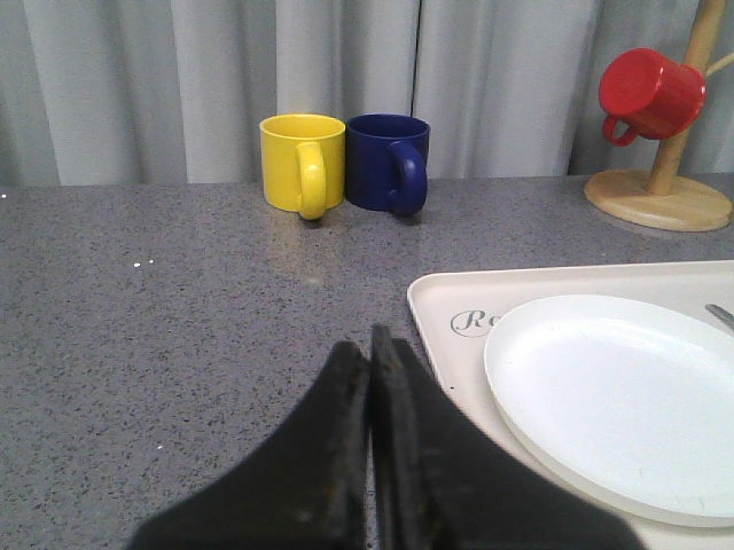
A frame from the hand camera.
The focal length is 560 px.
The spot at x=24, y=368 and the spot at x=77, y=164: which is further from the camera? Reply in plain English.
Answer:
The spot at x=77, y=164 is further.
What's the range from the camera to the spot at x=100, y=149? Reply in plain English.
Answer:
Roughly 0.621 m.
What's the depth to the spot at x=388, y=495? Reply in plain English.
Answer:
About 0.093 m from the camera.
